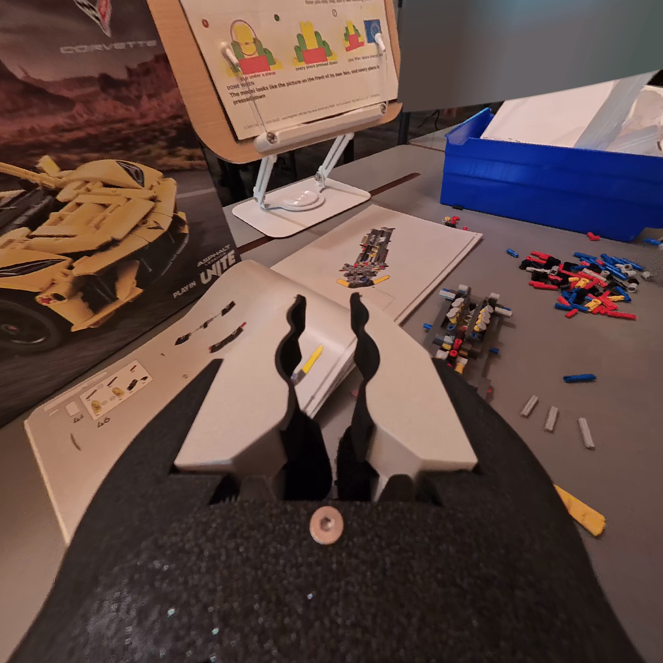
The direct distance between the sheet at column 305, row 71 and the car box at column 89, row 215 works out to 30.5 cm.
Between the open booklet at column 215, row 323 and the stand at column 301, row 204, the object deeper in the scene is the stand.
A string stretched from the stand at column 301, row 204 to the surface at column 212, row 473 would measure 50.6 cm.
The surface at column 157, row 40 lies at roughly 22.6 cm from the camera.
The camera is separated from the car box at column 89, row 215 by 23.2 cm.
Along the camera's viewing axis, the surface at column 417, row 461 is 6.4 cm out.
